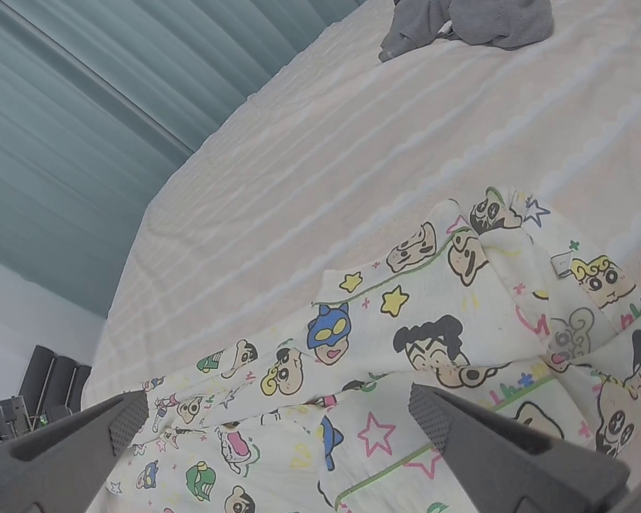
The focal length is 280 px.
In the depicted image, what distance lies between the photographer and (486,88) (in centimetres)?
28.7

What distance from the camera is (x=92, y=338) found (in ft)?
5.727

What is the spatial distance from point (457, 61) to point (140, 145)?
151.3 cm

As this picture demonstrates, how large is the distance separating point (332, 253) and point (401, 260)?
0.097 m

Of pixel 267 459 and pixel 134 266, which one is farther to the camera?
pixel 134 266

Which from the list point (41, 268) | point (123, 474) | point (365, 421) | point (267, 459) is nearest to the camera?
point (365, 421)

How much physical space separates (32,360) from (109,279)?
0.842 metres

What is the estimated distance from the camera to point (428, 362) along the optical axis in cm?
16.5

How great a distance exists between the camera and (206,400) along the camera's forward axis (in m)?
0.273

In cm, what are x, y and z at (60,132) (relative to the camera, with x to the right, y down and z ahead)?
(-137.6, -69.2, 102.0)

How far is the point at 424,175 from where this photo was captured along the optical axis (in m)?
0.284

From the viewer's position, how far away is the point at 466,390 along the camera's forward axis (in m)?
0.142

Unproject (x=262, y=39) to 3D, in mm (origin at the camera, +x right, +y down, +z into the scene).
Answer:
(-244, -1069, 1137)

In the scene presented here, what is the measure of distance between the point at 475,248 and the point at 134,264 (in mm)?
1012

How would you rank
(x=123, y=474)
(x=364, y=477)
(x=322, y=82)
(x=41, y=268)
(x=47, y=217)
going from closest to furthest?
(x=364, y=477)
(x=123, y=474)
(x=322, y=82)
(x=47, y=217)
(x=41, y=268)

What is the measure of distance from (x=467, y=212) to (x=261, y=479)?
0.290 meters

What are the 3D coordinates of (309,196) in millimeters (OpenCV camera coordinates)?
(-15, -87, 399)

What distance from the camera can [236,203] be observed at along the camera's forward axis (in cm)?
54.3

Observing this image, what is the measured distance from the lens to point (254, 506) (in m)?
0.184

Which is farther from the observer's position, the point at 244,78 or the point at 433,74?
the point at 244,78

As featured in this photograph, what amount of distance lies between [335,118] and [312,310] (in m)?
0.367

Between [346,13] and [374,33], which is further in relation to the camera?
[346,13]

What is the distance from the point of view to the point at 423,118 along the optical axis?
33.4 cm
